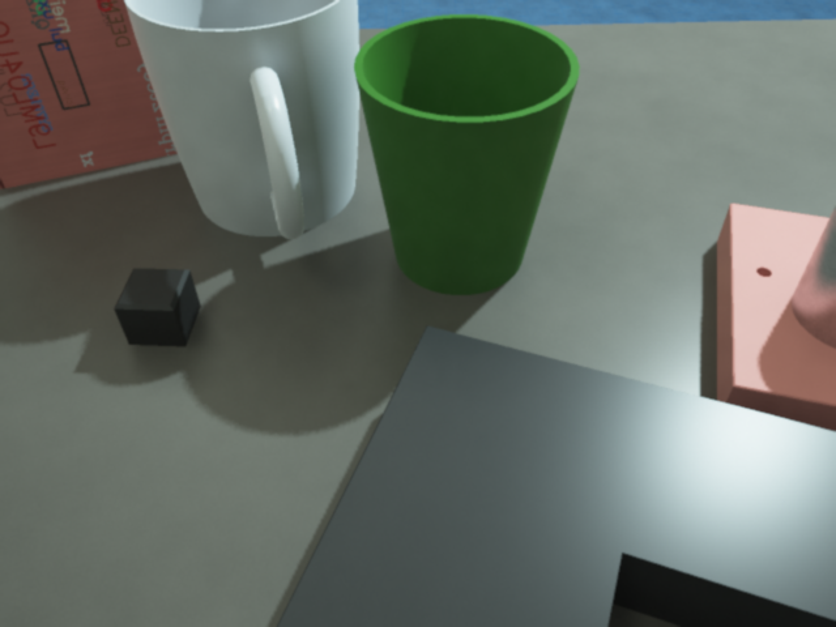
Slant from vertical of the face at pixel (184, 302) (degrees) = 1
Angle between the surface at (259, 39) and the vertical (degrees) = 1
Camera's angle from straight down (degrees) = 45
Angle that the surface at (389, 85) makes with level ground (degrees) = 82
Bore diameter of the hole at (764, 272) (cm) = 0.6
